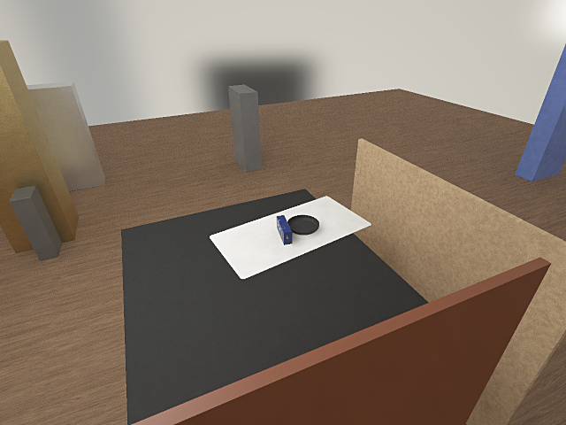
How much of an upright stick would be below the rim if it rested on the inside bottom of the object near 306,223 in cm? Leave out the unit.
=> 1.7
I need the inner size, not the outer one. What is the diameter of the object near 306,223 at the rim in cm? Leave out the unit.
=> 11.7
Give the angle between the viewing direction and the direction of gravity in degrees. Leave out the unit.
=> 58
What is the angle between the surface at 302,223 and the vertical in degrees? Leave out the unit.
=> 88
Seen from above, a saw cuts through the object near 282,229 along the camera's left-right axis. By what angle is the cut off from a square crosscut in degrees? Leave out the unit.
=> 13
